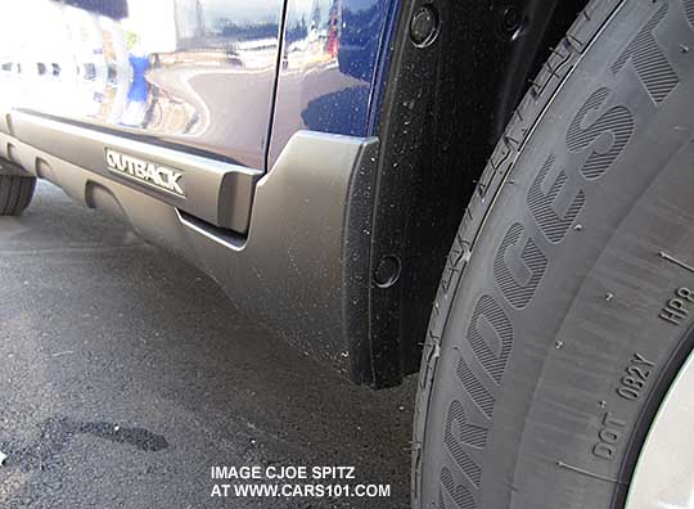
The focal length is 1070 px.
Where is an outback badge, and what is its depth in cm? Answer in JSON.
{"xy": [147, 172], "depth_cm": 181.0}
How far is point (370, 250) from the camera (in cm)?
145.4
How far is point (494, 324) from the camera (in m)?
1.31
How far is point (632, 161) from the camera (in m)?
1.22
